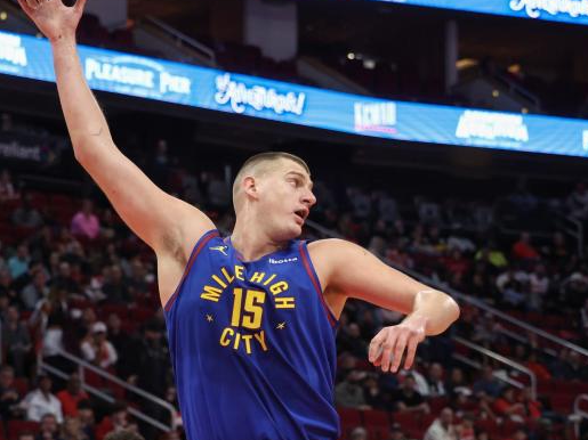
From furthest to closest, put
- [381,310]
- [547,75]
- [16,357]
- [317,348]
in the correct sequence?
[547,75]
[381,310]
[16,357]
[317,348]

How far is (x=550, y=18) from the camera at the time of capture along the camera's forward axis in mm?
32490

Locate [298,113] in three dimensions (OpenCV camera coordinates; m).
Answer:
(0.08, -2.05, 29.06)

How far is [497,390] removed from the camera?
893 inches

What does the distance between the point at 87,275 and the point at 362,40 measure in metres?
15.4

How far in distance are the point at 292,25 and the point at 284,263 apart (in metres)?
27.7

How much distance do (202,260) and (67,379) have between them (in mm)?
13527

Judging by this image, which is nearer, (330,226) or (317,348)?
(317,348)

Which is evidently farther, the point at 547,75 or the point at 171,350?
the point at 547,75

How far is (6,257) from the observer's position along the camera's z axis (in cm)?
2082

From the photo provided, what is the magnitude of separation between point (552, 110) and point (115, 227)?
36.6 ft

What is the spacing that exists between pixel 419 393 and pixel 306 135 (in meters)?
9.38

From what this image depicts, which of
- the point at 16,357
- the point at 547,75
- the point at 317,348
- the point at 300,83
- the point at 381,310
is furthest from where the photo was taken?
the point at 547,75

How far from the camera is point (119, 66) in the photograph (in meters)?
26.3

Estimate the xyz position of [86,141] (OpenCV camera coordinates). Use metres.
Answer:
(-0.68, -0.26, 4.92)

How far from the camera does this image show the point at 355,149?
32660 millimetres

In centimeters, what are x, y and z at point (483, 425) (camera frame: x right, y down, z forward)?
(264, 288, 2111)

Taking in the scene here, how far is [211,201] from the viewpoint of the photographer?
27.6m

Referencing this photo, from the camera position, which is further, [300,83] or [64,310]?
[300,83]

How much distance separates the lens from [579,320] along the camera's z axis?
91.3 feet

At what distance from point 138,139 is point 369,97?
15.3 feet

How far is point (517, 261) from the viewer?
29370 mm

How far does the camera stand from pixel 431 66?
114ft
